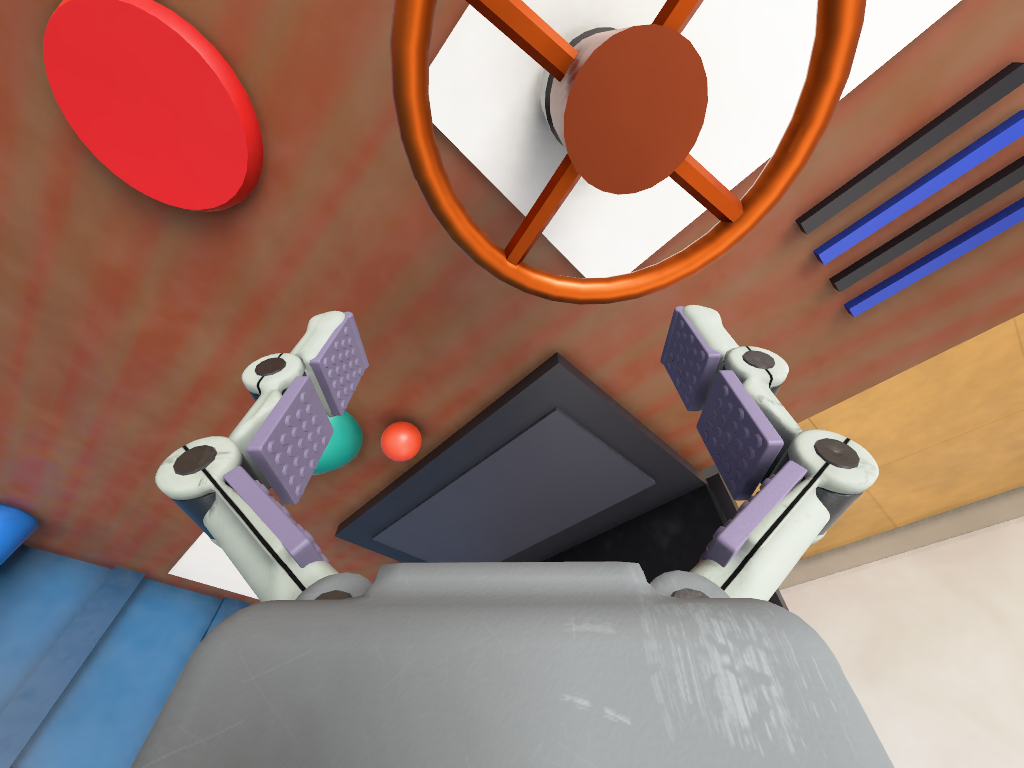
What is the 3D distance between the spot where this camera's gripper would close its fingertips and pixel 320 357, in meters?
0.06

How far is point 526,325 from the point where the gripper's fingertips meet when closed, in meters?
0.23

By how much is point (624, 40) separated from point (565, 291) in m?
0.11

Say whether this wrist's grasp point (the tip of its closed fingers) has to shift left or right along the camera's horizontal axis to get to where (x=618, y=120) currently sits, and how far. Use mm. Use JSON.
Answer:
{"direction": "right", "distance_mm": 39}

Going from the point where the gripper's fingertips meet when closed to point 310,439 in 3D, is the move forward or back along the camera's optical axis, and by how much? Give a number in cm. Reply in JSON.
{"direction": "back", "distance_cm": 3.3}

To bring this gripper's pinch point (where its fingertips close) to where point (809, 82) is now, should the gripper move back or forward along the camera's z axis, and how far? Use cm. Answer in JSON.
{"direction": "forward", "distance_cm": 3.0}

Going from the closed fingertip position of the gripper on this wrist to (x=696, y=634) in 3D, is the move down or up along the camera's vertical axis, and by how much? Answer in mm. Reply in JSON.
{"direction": "down", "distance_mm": 45}

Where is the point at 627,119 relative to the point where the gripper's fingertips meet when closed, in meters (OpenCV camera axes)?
(0.042, -0.081, 0.007)

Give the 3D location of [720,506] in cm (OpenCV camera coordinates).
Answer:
(25.4, 14.9, 48.1)

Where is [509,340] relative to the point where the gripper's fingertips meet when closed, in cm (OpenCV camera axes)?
(-0.3, -2.4, 23.8)

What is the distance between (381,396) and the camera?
0.42 m

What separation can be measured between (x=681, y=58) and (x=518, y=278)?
11.5cm

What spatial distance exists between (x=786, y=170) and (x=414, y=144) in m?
0.17

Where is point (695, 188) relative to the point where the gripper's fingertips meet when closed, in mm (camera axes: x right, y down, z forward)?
(89, -78, 54)

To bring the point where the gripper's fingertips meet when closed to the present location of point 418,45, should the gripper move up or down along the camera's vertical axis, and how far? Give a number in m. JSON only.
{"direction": "up", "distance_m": 0.119}

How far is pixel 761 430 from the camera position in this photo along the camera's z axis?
0.09 metres

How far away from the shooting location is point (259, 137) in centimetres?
26.8

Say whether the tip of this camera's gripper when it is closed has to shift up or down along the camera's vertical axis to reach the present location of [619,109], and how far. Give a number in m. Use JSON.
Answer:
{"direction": "up", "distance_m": 0.083}

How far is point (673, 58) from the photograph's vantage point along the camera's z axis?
0.14m

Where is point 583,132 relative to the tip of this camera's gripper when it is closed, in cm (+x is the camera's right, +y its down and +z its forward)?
(2.6, -7.7, 1.0)
